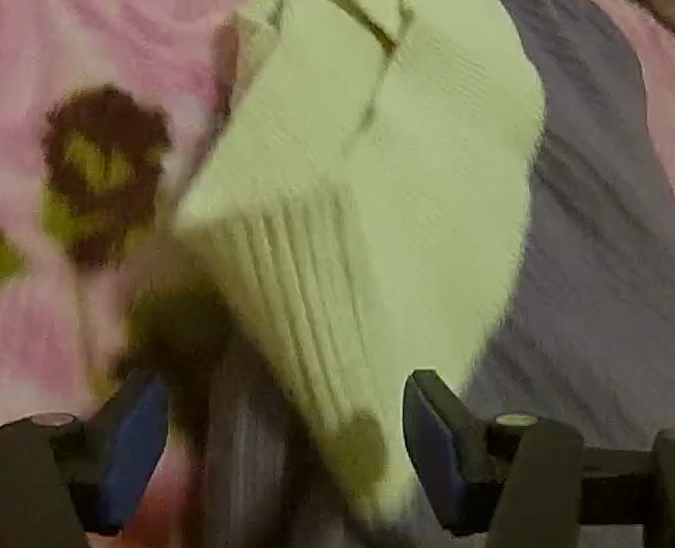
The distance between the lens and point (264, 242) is 6.8 inches.
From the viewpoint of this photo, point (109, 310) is 7.2 inches away.
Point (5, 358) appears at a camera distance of 6.1 inches.
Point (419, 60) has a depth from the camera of 11.8 inches.
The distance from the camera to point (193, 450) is 7.3 inches.
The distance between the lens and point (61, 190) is 7.3 inches.
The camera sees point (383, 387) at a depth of 7.3 inches.
